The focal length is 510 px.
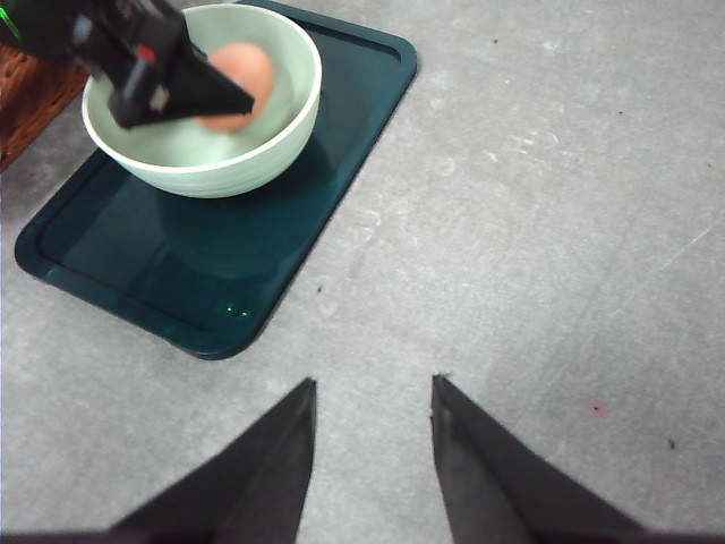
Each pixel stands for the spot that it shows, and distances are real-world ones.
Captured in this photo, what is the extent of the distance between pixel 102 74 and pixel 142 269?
106 millimetres

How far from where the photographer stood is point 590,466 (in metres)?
0.246

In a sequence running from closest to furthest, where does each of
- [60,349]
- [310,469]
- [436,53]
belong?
[310,469]
[60,349]
[436,53]

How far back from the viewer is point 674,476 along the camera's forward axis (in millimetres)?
242

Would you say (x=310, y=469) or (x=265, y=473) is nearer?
(x=265, y=473)

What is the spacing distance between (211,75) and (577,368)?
9.74 inches

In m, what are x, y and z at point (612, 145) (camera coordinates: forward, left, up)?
(0.337, -0.157, 0.082)

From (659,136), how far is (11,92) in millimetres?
397

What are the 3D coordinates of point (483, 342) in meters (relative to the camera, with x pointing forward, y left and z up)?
(0.276, -0.060, -0.039)

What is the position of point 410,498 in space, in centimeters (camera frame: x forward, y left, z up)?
(24.1, -1.8, -10.7)

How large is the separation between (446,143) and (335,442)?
0.204m

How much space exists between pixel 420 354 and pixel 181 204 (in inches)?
6.87

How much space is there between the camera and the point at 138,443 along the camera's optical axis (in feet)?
0.841

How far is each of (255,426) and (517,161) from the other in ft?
0.924

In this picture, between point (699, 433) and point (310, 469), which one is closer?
point (310, 469)

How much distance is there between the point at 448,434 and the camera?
101mm

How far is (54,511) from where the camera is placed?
0.795 ft

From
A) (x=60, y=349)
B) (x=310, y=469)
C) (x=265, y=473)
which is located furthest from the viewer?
(x=60, y=349)

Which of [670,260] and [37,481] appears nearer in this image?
[37,481]

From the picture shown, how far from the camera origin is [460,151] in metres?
0.339

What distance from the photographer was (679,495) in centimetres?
23.8

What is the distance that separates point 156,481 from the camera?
9.76 inches

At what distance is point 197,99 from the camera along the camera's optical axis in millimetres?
279
